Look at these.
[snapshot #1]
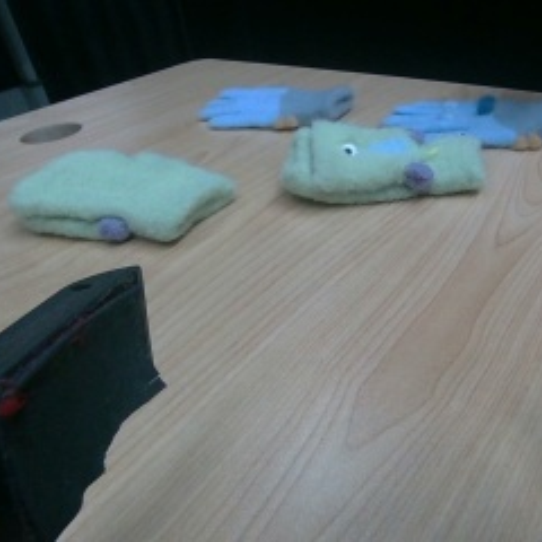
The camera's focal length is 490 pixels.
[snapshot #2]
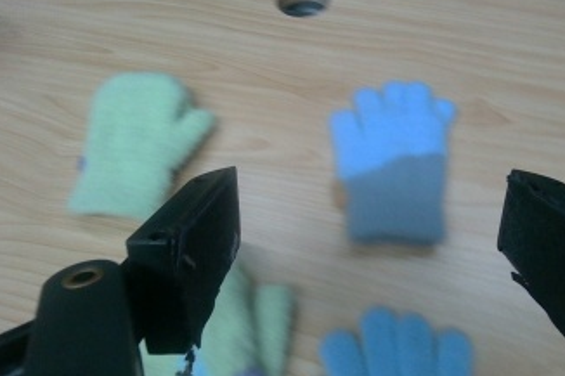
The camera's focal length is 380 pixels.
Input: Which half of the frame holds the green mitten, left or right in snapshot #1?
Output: Right
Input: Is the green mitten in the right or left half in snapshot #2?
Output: Left
